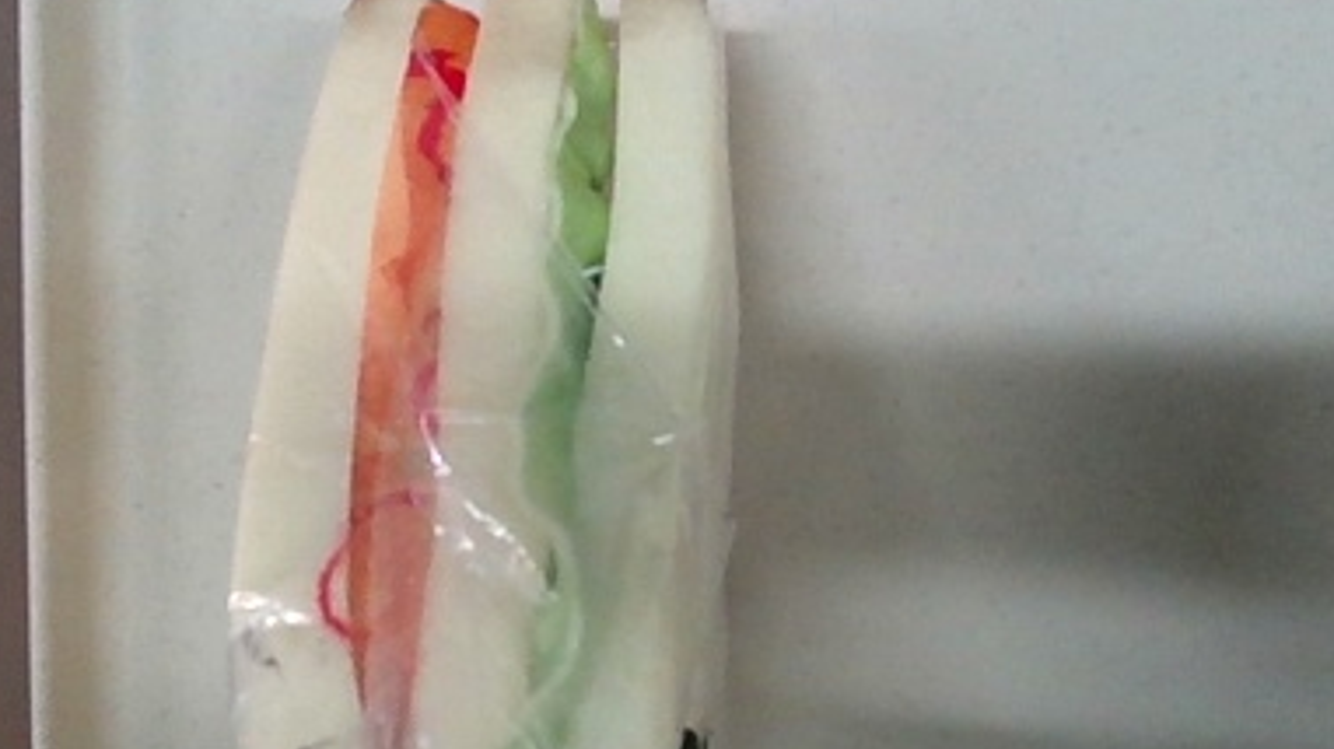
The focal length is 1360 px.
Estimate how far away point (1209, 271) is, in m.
0.178
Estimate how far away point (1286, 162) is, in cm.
17.5
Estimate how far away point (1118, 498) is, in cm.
18.4
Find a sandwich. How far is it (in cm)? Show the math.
Pixel: (481, 509)
Opposite edges: (238, 531), (724, 555)
Apparent span = √((724 − 238)² + (555 − 531)²) = 487 px
Physical span ≈ 5.1 cm
Distance = focal length × physical span ÷ apparent span = 1360 × 5.1 ÷ 487 = 14.2 cm
